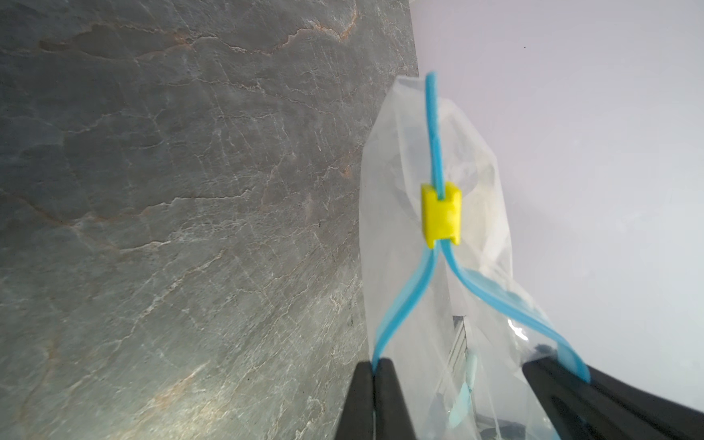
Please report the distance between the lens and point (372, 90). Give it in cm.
38.7 cm from the camera.
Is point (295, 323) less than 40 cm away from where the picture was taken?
yep
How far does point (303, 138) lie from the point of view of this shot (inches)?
Roughly 10.7 in.
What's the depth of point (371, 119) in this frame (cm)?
The depth is 37.9 cm.
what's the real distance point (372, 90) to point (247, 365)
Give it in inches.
Around 13.6 in.
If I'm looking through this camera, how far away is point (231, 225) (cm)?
Roughly 20.6 cm.
